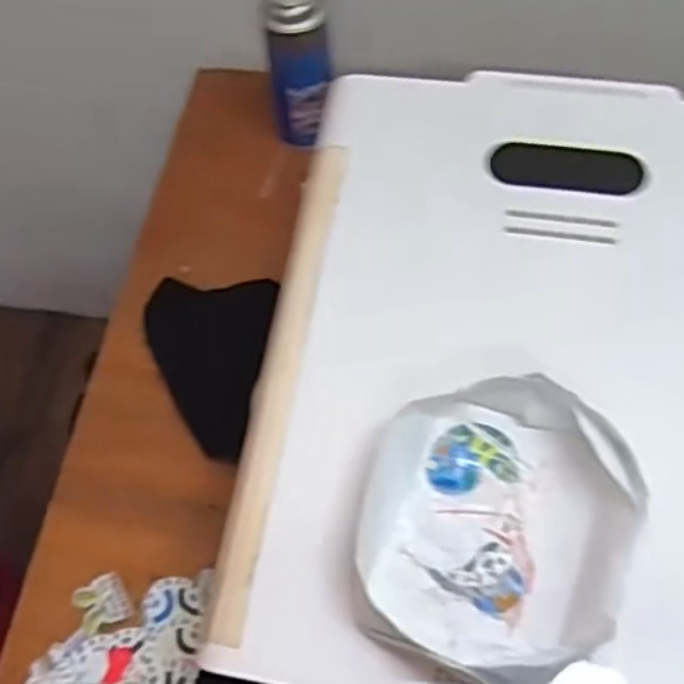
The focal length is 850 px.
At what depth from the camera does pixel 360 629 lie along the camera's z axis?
0.543m

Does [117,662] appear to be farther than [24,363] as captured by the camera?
No

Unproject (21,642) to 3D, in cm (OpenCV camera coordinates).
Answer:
(-27.2, 25.5, 70.2)

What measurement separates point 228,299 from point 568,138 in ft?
1.150

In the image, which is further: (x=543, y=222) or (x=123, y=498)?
(x=123, y=498)

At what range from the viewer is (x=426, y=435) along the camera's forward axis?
589 millimetres

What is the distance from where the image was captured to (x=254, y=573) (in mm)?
559

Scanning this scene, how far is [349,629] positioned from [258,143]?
1.879 feet

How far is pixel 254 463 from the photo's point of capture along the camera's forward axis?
59.9 centimetres

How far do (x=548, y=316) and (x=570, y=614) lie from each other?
0.214m

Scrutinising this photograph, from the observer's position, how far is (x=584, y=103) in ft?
2.387

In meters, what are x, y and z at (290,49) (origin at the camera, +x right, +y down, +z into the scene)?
(-0.051, -0.286, 0.843)

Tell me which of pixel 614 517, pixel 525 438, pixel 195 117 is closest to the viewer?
pixel 614 517

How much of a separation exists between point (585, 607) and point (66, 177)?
1.786 m

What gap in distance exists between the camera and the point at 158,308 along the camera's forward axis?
0.823 meters

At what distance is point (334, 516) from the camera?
0.564 meters

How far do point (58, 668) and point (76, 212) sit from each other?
1532 mm

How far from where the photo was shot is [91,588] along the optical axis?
2.320 feet

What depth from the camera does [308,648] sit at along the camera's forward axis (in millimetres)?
544

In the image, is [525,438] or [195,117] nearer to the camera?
[525,438]

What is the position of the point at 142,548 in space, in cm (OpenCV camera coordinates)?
(-17.7, 18.3, 74.0)

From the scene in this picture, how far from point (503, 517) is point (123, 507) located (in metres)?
0.356

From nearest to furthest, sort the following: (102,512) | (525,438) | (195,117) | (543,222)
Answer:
(525,438) → (543,222) → (102,512) → (195,117)
